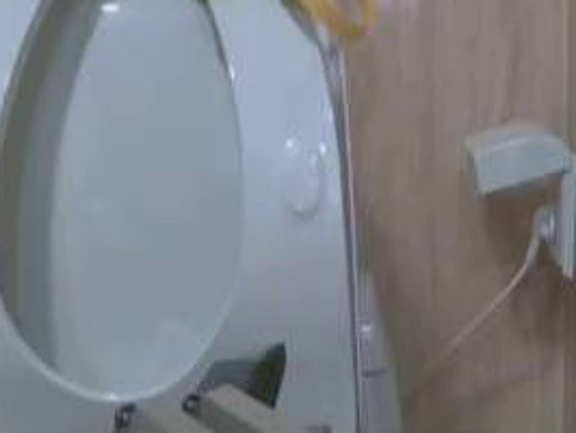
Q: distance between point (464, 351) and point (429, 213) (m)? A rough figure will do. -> 0.15m
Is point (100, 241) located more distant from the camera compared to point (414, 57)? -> no
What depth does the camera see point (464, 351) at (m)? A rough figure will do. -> 0.94m
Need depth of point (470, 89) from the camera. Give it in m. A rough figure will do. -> 0.90m
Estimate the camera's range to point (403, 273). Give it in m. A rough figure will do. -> 0.94m
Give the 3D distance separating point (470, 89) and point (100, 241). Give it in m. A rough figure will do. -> 0.49m
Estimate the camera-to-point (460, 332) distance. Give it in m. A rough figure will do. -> 0.94m
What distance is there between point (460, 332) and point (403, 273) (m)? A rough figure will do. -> 0.10m
